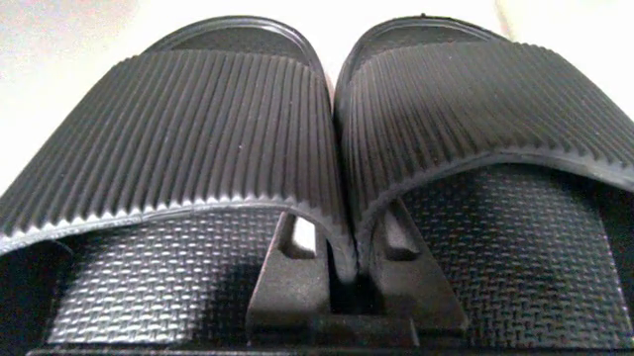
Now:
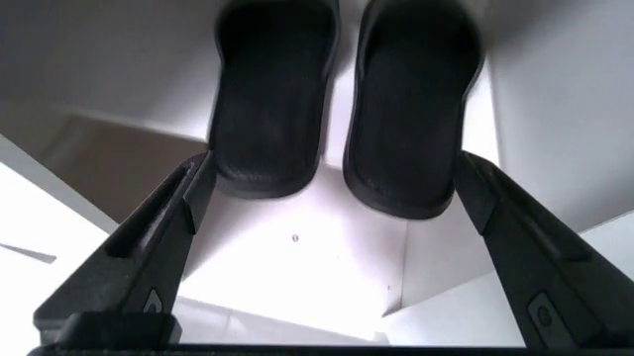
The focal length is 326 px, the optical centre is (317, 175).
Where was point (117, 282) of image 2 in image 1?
on the gripper
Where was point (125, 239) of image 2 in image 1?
on the gripper
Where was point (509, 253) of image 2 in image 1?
on the gripper
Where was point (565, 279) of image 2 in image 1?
on the gripper
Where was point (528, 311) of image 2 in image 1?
on the gripper
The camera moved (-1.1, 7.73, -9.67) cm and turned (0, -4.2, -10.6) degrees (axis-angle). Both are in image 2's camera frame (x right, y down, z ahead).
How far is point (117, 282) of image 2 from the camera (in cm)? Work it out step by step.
Match in image 1: it moves with the camera, so can't triangulate
Depth ≈ 7.3 cm
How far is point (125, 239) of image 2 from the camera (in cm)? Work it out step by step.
Match in image 1: it moves with the camera, so can't triangulate
Depth ≈ 8.4 cm
